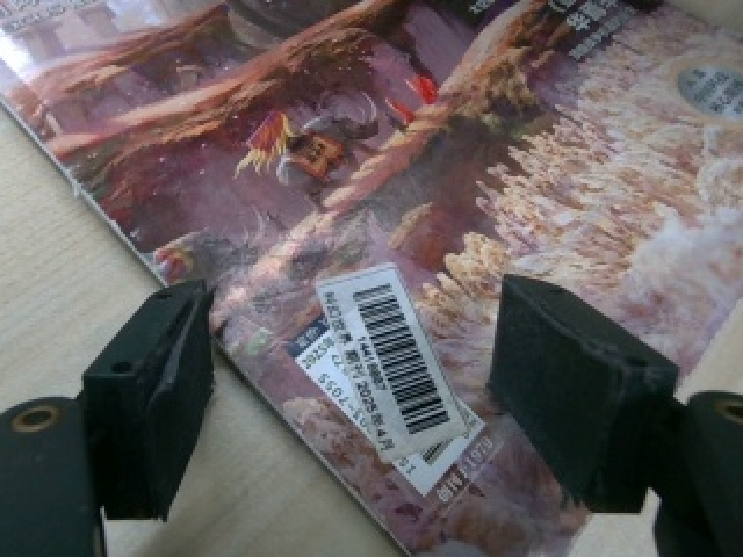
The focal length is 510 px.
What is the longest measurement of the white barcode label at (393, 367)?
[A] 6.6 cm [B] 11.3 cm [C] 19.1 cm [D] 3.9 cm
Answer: D
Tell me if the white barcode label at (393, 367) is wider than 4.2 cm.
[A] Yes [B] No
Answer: B
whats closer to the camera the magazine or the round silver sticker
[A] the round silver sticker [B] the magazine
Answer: B
